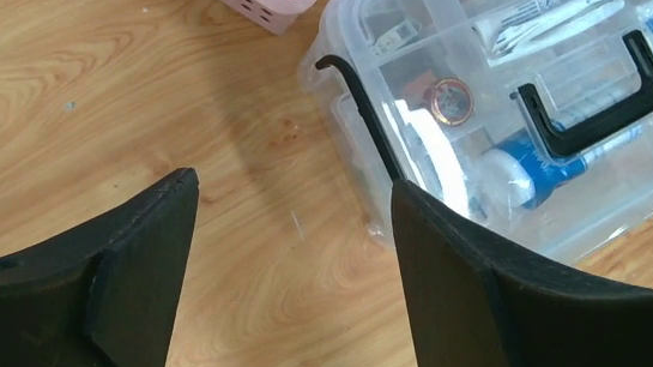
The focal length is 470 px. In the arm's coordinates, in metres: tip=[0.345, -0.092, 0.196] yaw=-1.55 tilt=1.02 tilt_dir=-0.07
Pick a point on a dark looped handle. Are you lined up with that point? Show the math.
Dark looped handle: at (566, 143)
Spot straight below the gripper: (257, 188)
Offset right in the picture ≈ 0.139 m
Offset up in the picture ≈ 0.024 m
Picture right, in the arm's axes = (cos(yaw), sin(yaw)) = (cos(-1.55), sin(-1.55)) = (0.021, -1.000)
Picture up, in the arm's axes = (-sin(yaw), cos(yaw)) = (1.000, 0.021)
Move = offset right · picture right + offset up · picture up = 0.139 · (0.021, -1.000) + 0.024 · (1.000, 0.021) = (0.027, -0.138) m
New position = tip + move = (0.345, -0.092) + (0.027, -0.138) = (0.372, -0.230) m
Distance to move = √(0.027² + (-0.138)²) = 0.141 m
Lined up (within 0.02 m)? 0.141 ≥ 0.02, so no
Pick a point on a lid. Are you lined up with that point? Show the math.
Lid: at (507, 47)
Spot straight below the gripper: (257, 188)
Offset right in the picture ≈ 0.110 m
Offset up in the picture ≈ 0.070 m
Picture right, in the arm's axes = (cos(yaw), sin(yaw)) = (cos(-1.55), sin(-1.55)) = (0.021, -1.000)
Picture up, in the arm's axes = (-sin(yaw), cos(yaw)) = (1.000, 0.021)
Move = offset right · picture right + offset up · picture up = 0.110 · (0.021, -1.000) + 0.070 · (1.000, 0.021) = (0.072, -0.109) m
New position = tip + move = (0.345, -0.092) + (0.072, -0.109) = (0.417, -0.201) m
Distance to move = √(0.072² + (-0.109)²) = 0.131 m
Lined up (within 0.02 m)? 0.131 ≥ 0.02, so no
